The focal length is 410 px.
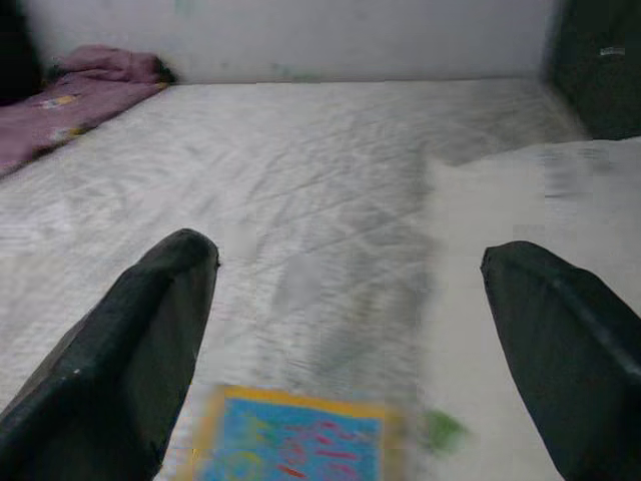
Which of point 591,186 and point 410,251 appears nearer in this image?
point 591,186

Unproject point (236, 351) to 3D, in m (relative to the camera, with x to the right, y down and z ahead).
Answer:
(-0.101, 0.137, 0.487)

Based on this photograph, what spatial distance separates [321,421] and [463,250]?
227 mm

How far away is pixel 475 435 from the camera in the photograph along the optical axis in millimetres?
279

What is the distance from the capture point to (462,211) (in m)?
0.492

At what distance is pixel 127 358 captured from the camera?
0.193 feet

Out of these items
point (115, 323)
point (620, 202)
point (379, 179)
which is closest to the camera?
point (115, 323)

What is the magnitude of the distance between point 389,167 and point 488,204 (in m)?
0.392

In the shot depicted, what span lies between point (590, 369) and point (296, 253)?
573 millimetres

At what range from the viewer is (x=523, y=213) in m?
0.414

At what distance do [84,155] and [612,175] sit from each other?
1.103 meters

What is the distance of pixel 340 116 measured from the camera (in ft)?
3.586

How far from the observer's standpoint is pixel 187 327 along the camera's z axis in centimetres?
8.2

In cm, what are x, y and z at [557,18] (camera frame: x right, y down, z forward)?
(62.1, -57.4, 107.5)

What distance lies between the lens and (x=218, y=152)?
96.4 centimetres

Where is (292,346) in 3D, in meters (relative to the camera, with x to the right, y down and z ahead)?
(-0.034, 0.131, 0.488)

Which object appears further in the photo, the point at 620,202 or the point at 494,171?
the point at 494,171

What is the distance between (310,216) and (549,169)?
0.374 meters

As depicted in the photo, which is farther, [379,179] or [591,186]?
[379,179]

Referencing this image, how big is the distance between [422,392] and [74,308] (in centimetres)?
47.9

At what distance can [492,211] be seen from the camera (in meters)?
0.446

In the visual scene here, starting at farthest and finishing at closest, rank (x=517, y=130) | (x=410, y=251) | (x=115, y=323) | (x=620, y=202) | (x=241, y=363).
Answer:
(x=517, y=130), (x=410, y=251), (x=241, y=363), (x=620, y=202), (x=115, y=323)

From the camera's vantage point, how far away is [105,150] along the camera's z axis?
104.8 centimetres
